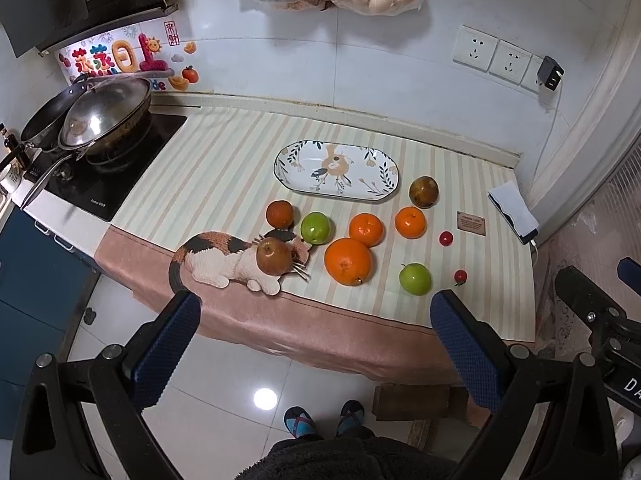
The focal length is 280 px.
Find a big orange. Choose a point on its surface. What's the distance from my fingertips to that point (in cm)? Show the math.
Where the fingertips would meet: pixel (313, 282), depth ≈ 13.1 cm
Big orange: pixel (348, 261), depth ≈ 46.5 cm
Forward = object depth - fingertip depth = 46.5 - 13.1 = 33.4 cm
Right of the fingertips ≈ 5.9 cm
Down from the fingertips ≈ 5.3 cm
Distance = √(forward² + right² + down²) = √(33.4² + 5.9² + 5.3²) = 34.3 cm
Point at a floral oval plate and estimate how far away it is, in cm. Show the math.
Pixel: (353, 172)
Edges: (274, 162), (398, 177)
Apparent span = √((398 - 274)² + (177 - 162)²) = 125 px
Physical span ≈ 27.7 cm
Distance from the camera = focal length · physical span / apparent span = 280 · 27.7 / 125 = 62.0 cm
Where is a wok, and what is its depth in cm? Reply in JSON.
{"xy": [111, 108], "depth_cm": 54.8}
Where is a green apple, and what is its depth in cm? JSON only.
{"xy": [415, 278], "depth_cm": 45.7}
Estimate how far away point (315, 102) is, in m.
0.71
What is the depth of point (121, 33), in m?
0.61
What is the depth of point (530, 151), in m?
0.60
